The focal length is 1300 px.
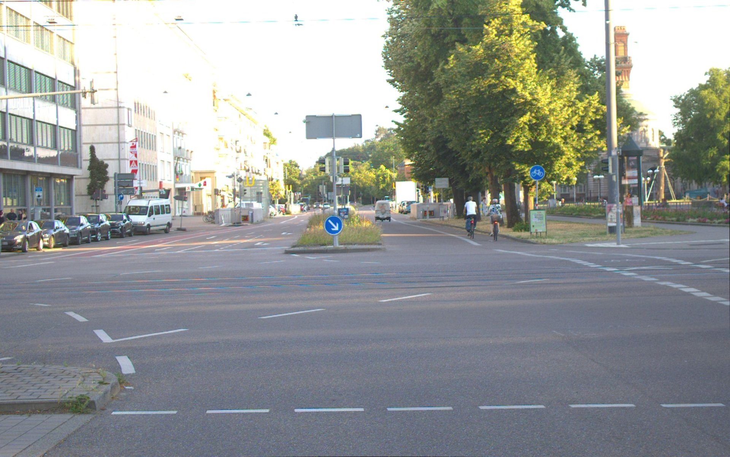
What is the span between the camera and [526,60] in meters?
57.9

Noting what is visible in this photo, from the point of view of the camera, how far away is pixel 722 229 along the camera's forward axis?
52140 millimetres

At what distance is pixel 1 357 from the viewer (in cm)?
1256

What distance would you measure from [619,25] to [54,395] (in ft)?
148

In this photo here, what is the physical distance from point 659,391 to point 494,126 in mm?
48914

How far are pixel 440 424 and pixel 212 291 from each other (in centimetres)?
1373

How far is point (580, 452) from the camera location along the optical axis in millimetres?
8366

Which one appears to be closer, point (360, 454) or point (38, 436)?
point (360, 454)

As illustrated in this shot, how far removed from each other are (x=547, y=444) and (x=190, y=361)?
215 inches

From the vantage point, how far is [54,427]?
30.6 feet

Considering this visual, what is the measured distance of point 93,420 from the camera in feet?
31.6

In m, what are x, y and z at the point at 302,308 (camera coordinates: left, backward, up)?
(0.88, -18.96, -1.22)

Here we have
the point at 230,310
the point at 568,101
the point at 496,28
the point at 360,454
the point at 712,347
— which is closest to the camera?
the point at 360,454

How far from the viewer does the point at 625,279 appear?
908 inches

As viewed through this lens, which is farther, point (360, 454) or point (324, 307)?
point (324, 307)

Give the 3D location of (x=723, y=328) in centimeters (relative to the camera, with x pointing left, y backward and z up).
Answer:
(-438, -1580, -125)

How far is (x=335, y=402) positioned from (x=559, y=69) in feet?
198

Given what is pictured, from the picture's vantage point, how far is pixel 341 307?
1913 centimetres

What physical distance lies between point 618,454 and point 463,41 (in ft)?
203

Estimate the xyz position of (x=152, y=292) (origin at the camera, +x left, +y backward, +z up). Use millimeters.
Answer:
(3718, -23061, -1202)

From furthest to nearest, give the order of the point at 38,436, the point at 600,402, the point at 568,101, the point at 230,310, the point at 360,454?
the point at 568,101 → the point at 230,310 → the point at 600,402 → the point at 38,436 → the point at 360,454

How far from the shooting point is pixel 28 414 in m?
9.82

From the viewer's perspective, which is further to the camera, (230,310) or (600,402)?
(230,310)
